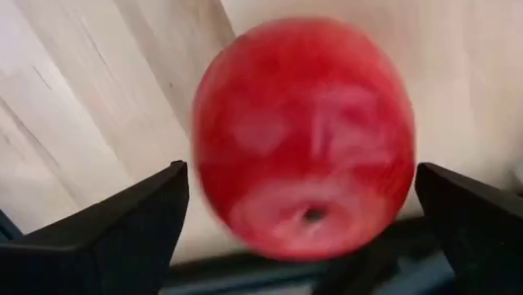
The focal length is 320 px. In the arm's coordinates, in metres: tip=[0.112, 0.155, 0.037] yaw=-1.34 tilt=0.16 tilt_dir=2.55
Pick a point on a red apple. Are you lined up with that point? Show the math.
Red apple: at (304, 137)
Going straight down, the gripper lands at: (307, 172)
Gap right in the image ≈ -0.001 m
Gap up in the image ≈ 0.030 m
Image right, in the arm's axes = (cos(yaw), sin(yaw)) = (cos(-1.34), sin(-1.34)) = (0.229, -0.973)
Image up, in the arm's axes = (-sin(yaw), cos(yaw)) = (0.973, 0.229)
Move = gap right · image right + gap up · image up = -0.001 · (0.229, -0.973) + 0.030 · (0.973, 0.229) = (0.029, 0.008) m
New position = tip + move = (0.112, 0.155) + (0.029, 0.008) = (0.141, 0.163) m
Distance to move = √(0.029² + 0.008²) = 0.030 m
Lined up (within 0.02 m)? 0.030 ≥ 0.02, so no
